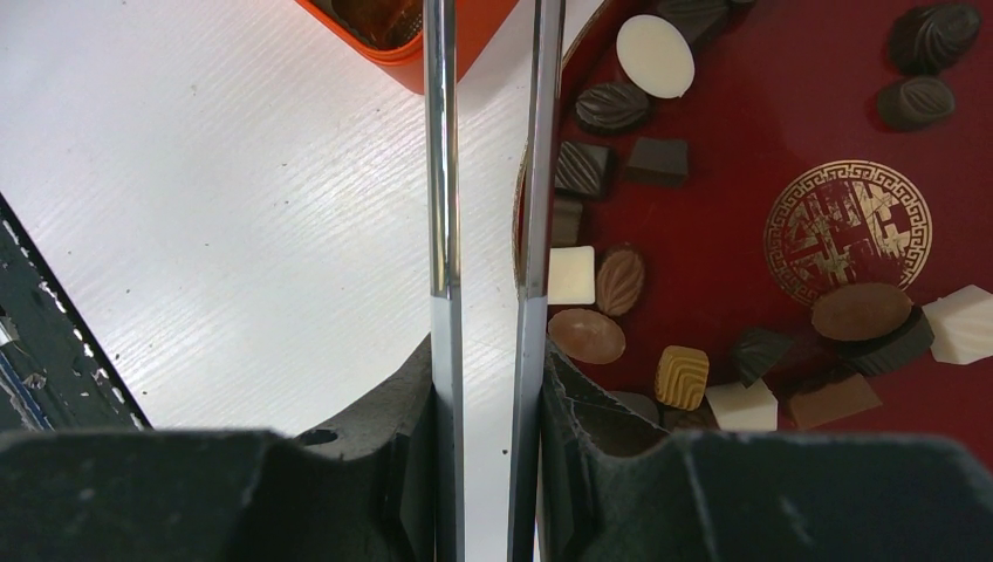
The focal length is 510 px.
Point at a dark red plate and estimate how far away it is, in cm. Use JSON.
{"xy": [826, 201], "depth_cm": 23.0}
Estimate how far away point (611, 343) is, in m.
0.238
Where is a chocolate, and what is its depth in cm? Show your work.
Position in the image: (611, 104)
Opposite edges: (575, 108), (650, 108)
Size in pixels = 650 - 575 = 75 px
True size ~ 3.3 cm
Depth = focal length * true size / size in pixels = 510 * 3.3 / 75 = 22.4 cm
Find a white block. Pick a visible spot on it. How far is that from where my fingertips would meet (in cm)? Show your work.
Where the fingertips would meet: pixel (488, 339), depth ~ 15.0 cm
White block: pixel (960, 313), depth ~ 21.3 cm
Ahead = object depth - fingertip depth = 21.3 - 15.0 = 6.3 cm
Right of the fingertips ~ 19.9 cm
Down from the fingertips ~ -0.4 cm
Total distance = sqrt(ahead**2 + right**2 + down**2) = sqrt(6.3**2 + 19.9**2 + (-0.4)**2) = 20.9 cm
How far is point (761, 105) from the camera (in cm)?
23.0
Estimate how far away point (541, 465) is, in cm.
10.2
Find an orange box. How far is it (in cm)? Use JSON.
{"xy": [470, 34], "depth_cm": 23.4}
